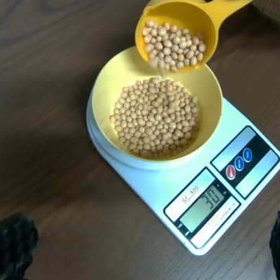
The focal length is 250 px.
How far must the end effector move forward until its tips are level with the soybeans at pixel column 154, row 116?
7.5 in
